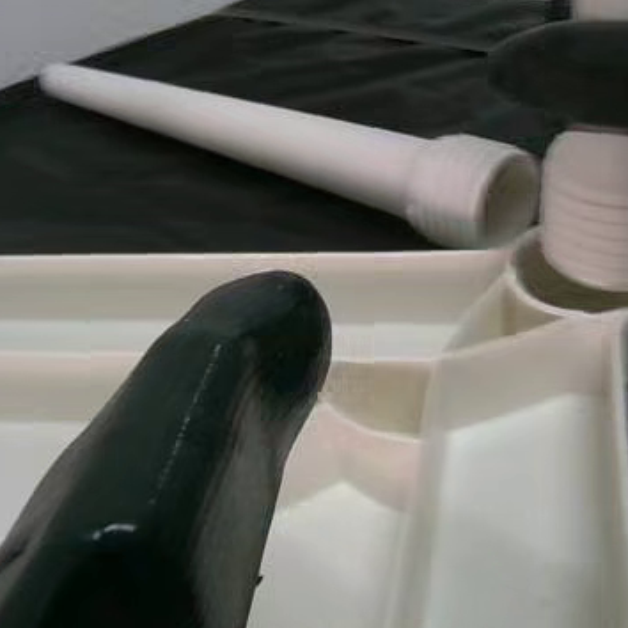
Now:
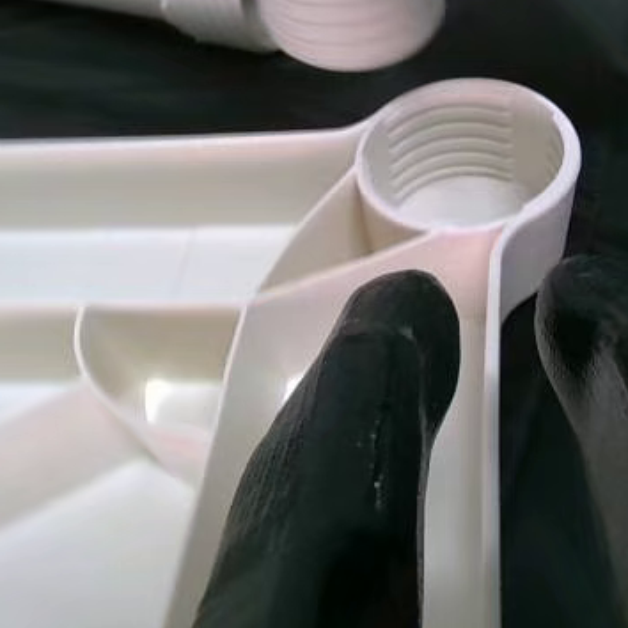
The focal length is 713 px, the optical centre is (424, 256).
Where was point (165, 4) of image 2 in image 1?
[412, 210]
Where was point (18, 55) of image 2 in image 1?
[283, 229]
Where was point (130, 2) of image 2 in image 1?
[383, 203]
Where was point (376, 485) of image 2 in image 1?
on the gripper
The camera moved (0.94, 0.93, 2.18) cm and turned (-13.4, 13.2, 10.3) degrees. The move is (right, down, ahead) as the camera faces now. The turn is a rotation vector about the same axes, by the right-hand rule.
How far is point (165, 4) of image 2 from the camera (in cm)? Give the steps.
In image 1: (412, 210)
Lens distortion: small
Corrected for the turn = (412, 210) rotated by (13.4, -13.2, -10.3) degrees = (215, 51)
Parallax in x = 215 - 165 = 50 px
Pixels from centre = 215 - 424 = -209 px
Depth = (focal length · move right - pixels from centre · move ahead) / parallax = (713 · 0.94 - (-209) · 2.18) / 50 = (670.22 - (-455.62)) / 50 = 1125.84 / 50 = 22.5 cm
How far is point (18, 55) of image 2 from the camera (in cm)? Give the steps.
In image 1: (283, 229)
Lens distortion: small
Corrected for the turn = (283, 229) rotated by (13.4, -13.2, -10.3) degrees = (74, 94)
Parallax in x = 74 - 18 = 56 px
Pixels from centre = 74 - 424 = -350 px
Depth = (focal length · move right - pixels from centre · move ahead) / parallax = (713 · 0.94 - (-350) · 2.18) / 56 = (670.22 - (-763)) / 56 = 1433.22 / 56 = 25.6 cm
